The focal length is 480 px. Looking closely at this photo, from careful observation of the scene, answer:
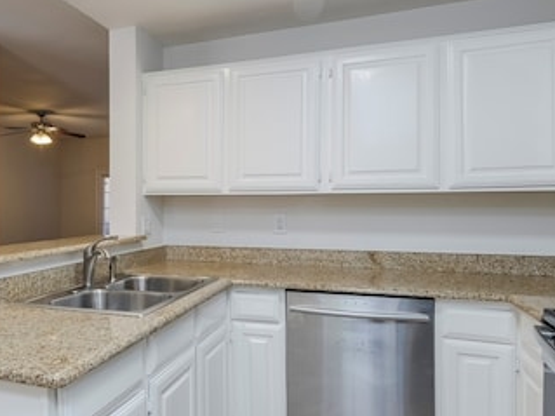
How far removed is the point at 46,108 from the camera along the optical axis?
600 centimetres

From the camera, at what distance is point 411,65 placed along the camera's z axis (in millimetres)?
2694

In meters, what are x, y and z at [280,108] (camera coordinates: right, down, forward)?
(0.00, -0.58, 2.82)

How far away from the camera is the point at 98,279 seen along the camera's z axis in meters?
2.37

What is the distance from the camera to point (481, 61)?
262 cm

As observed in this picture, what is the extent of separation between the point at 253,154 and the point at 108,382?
1748mm

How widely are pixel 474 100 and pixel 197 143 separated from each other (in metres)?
1.48

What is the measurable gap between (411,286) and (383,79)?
42.8 inches

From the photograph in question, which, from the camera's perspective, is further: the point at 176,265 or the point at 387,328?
the point at 176,265

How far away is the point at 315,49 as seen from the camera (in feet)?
10.3

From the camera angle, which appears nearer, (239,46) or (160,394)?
(160,394)

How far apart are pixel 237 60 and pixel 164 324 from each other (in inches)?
84.0

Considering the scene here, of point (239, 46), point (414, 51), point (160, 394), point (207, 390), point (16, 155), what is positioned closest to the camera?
point (160, 394)

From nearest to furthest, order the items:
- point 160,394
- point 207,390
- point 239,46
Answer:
1. point 160,394
2. point 207,390
3. point 239,46

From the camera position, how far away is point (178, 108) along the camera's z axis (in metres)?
2.92

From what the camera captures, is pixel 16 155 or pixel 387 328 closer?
pixel 387 328

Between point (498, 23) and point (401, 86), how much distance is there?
713 mm

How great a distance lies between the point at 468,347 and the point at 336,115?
4.25 feet

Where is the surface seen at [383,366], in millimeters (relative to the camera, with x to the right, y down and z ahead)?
(456, 728, 2415)

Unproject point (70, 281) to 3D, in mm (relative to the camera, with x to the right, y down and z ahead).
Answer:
(-993, 352, 2158)

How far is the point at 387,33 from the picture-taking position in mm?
3051

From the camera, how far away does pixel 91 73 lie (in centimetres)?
456

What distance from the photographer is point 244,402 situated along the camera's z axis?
2.55 metres
